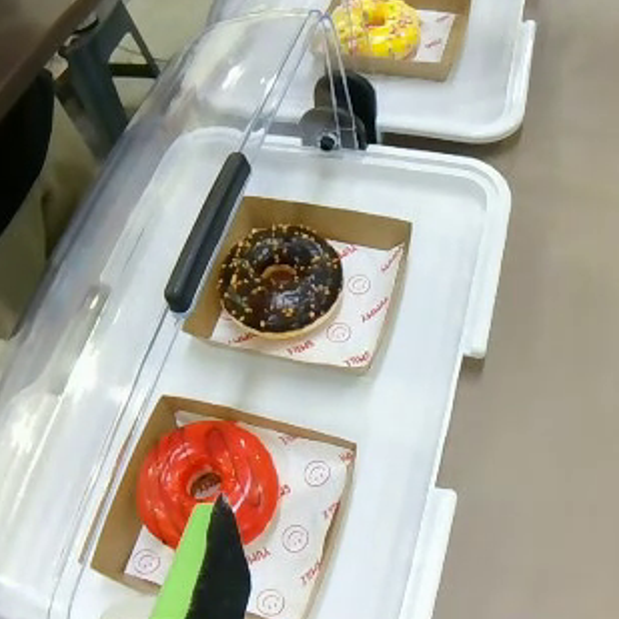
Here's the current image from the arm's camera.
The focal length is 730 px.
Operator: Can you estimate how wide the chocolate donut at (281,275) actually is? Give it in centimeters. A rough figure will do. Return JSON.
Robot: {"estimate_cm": 9}
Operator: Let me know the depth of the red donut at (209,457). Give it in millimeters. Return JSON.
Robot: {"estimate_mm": 452}
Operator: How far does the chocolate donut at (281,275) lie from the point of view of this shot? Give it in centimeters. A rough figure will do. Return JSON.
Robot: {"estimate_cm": 53}
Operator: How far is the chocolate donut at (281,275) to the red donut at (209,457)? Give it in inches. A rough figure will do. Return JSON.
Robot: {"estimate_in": 6}
